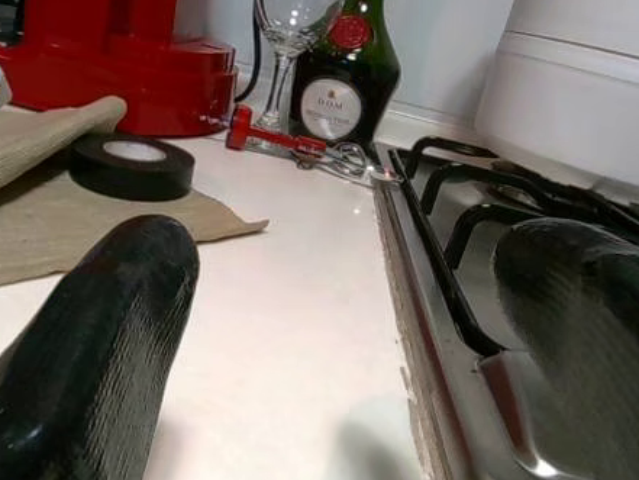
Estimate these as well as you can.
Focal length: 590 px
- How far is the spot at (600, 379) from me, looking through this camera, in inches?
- Depth: 3.0 inches.
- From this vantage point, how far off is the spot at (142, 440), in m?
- About 0.077 meters from the camera.
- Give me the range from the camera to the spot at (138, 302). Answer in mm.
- The depth is 71 millimeters.
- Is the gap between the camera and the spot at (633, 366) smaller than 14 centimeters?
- Yes.
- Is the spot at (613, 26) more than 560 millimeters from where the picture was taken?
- No.
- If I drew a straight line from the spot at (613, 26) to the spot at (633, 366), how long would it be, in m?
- Around 0.405 meters, point to point.
